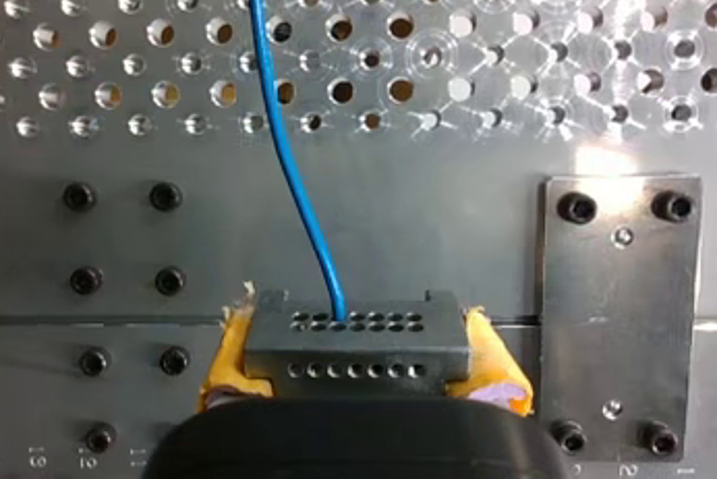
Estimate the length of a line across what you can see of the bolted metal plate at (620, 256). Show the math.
Real size ≈ 4.9 cm
Opposite edges: (541, 317), (693, 317)
Size in the image = 693 - 541 = 152 px
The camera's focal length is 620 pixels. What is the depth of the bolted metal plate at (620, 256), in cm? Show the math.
Depth = focal length × real size / size in the image = 620 × 4.9 / 152 = 20.0 cm
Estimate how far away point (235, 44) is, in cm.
20.9
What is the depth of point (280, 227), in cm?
21.8
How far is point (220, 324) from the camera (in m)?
0.226
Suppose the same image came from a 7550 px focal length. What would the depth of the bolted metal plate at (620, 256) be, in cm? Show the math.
Depth = focal length × real size / size in the image = 7550 × 4.9 / 152 = 243.4 cm
